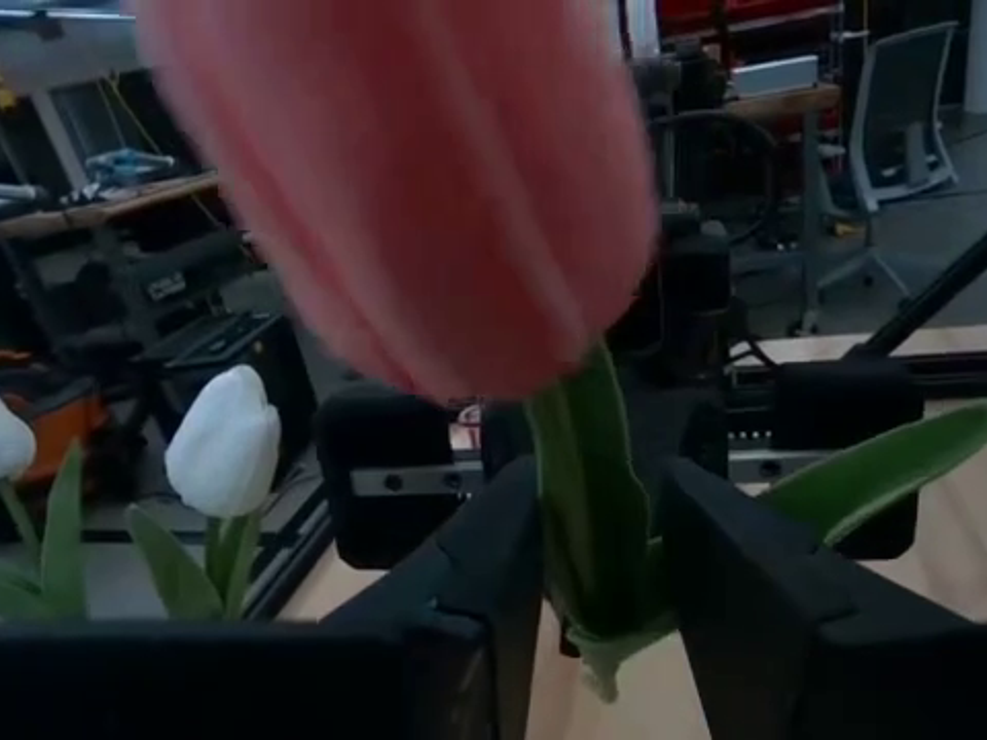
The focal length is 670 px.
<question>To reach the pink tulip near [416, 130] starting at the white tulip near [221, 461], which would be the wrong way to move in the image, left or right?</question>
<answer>left</answer>
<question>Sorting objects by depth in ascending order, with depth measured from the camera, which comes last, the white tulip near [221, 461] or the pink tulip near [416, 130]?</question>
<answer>the white tulip</answer>
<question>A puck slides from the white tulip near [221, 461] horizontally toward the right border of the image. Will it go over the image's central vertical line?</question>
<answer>yes</answer>
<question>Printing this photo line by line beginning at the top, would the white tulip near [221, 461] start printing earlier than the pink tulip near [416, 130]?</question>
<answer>no</answer>
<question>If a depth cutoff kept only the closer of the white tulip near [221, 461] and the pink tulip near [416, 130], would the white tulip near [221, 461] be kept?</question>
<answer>no</answer>
